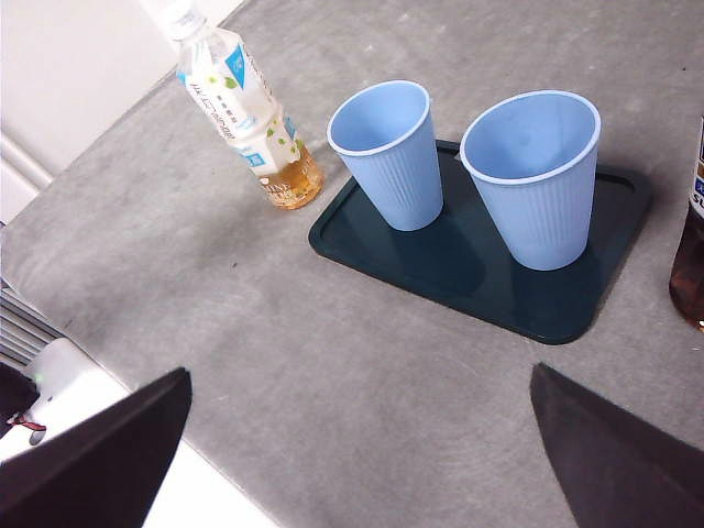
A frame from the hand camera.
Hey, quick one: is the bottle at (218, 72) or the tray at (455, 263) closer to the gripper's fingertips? The tray
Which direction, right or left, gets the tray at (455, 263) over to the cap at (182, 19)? Left
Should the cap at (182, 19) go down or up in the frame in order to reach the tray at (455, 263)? Down
